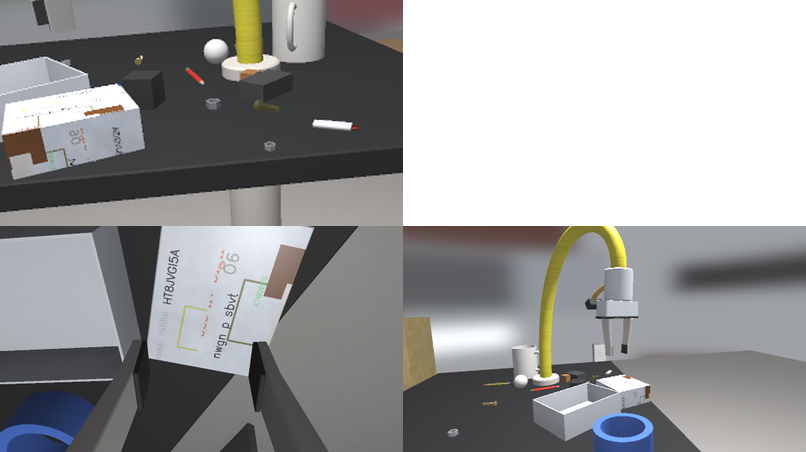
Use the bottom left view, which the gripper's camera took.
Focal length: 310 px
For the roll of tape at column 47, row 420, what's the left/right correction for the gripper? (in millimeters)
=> 150 millimeters to the left
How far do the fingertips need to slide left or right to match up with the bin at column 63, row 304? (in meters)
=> 0.122 meters to the left
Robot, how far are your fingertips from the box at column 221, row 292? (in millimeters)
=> 79 millimeters
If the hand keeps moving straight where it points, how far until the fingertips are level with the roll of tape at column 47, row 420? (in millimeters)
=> 83 millimeters
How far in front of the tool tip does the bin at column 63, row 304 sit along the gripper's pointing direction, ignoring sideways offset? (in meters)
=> 0.124 meters
